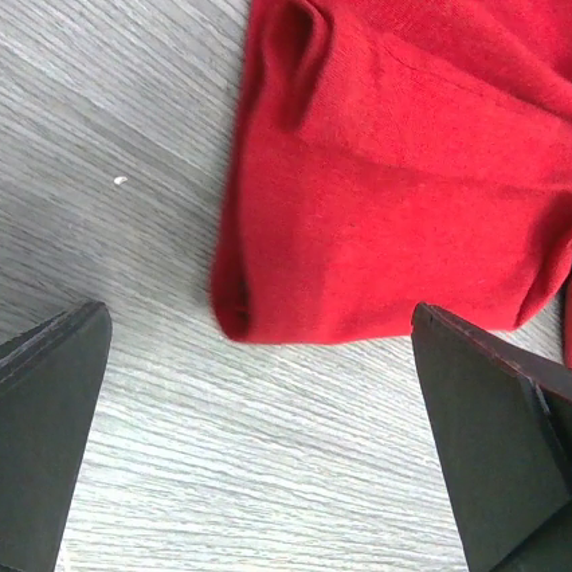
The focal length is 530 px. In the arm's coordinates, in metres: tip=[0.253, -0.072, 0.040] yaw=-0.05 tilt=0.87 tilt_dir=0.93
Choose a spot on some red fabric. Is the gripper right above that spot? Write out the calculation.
Red fabric: at (462, 98)
Spot straight below the gripper: (212, 294)
Gap right in the image ~ 0.110 m
Gap up in the image ~ 0.067 m
Image right, in the arm's axes = (cos(yaw), sin(yaw)) = (cos(-0.05), sin(-0.05)) = (0.999, -0.050)
Image up, in the arm's axes = (-sin(yaw), cos(yaw)) = (0.050, 0.999)
Move = gap right * image right + gap up * image up = 0.110 * (0.999, -0.050) + 0.067 * (0.050, 0.999) = (0.113, 0.061) m
Goal = tip + move = (0.253, -0.072) + (0.113, 0.061) = (0.366, -0.011) m
Length of the move = sqrt(0.113**2 + 0.061**2) = 0.128 m
Lined up (within 0.02 m)? 0.128 >= 0.02, so no
